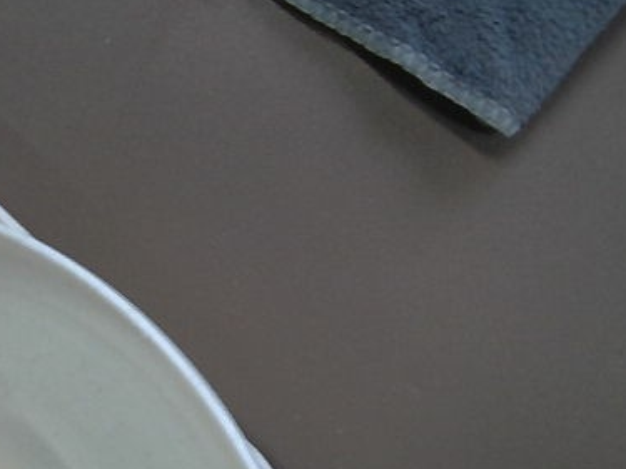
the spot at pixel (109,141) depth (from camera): 231 mm
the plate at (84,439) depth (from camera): 178 mm
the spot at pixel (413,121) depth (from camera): 226 mm
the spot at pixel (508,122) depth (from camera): 222 mm
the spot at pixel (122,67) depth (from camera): 231 mm
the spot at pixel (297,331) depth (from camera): 228 mm
